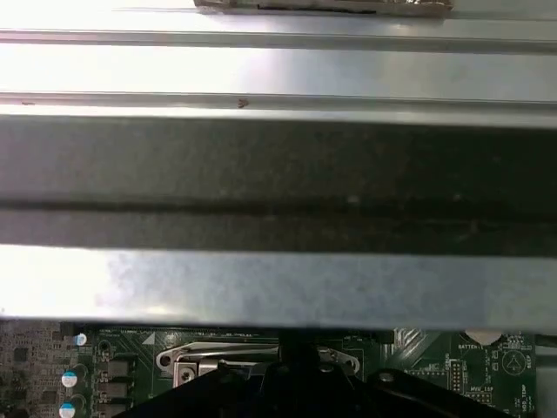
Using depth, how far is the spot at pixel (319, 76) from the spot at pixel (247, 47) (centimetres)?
4.9 centimeters

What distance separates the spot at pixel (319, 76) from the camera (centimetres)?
21.2 centimeters

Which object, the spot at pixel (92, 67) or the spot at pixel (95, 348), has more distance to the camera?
the spot at pixel (92, 67)

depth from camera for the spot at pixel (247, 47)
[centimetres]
21.4 centimeters

